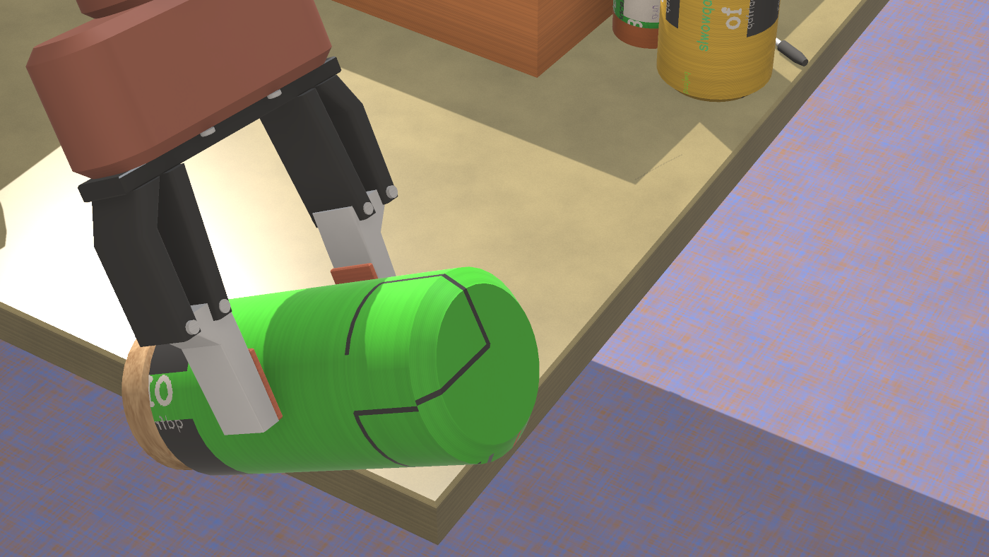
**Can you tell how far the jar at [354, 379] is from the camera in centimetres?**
55.7 cm.

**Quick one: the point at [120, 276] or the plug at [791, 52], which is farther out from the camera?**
The plug at [791, 52].

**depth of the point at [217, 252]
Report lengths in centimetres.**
96.0 cm.

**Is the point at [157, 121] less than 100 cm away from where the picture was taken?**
Yep.

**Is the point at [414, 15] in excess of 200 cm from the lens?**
Nope.

